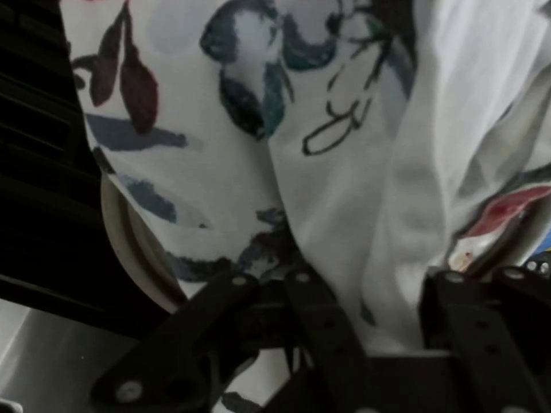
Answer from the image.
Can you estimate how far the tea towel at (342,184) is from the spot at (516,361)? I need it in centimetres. About 5.4 cm, straight-line.
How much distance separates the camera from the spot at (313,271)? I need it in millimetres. Approximately 122 mm.
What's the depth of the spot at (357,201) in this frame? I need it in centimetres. Looks like 11.1 cm.
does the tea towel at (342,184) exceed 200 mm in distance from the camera No
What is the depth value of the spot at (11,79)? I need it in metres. I'd estimate 0.284 m.
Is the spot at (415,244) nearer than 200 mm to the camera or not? Yes
